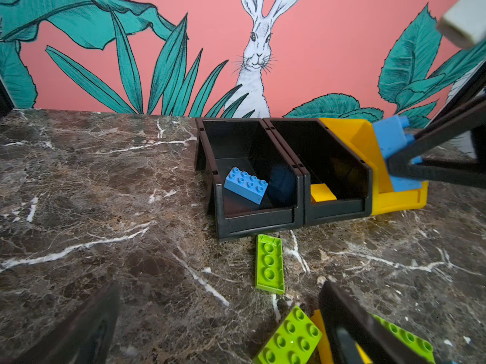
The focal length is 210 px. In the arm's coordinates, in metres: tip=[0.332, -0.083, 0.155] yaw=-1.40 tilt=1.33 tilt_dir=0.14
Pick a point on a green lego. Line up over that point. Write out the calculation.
Green lego: at (268, 264)
Where the gripper would land: (192, 361)
Error right in the image ~ 0.087 m
Error up in the image ~ 0.086 m
Image right, in the arm's axes = (cos(yaw), sin(yaw)) = (cos(-1.40), sin(-1.40)) = (0.170, -0.985)
Image up, in the arm's axes = (-sin(yaw), cos(yaw)) = (0.985, 0.170)
Move = error right * image right + error up * image up = 0.087 * (0.170, -0.985) + 0.086 * (0.985, 0.170) = (0.099, -0.071) m
Target = tip + move = (0.332, -0.083) + (0.099, -0.071) = (0.431, -0.154) m
Distance to move = sqrt(0.099**2 + (-0.071)**2) = 0.122 m
Lined up before the move (within 0.02 m)? 0.122 >= 0.02, so no
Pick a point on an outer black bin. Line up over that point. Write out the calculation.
Outer black bin: at (237, 143)
Where the gripper would land: (192, 361)
Error right in the image ~ 0.057 m
Error up in the image ~ 0.283 m
Image right, in the arm's axes = (cos(yaw), sin(yaw)) = (cos(-1.40), sin(-1.40)) = (0.170, -0.985)
Image up, in the arm's axes = (-sin(yaw), cos(yaw)) = (0.985, 0.170)
Move = error right * image right + error up * image up = 0.057 * (0.170, -0.985) + 0.283 * (0.985, 0.170) = (0.288, -0.008) m
Target = tip + move = (0.332, -0.083) + (0.288, -0.008) = (0.620, -0.091) m
Distance to move = sqrt(0.288**2 + (-0.008)**2) = 0.288 m
Lined up before the move (within 0.02 m)? 0.288 >= 0.02, so no
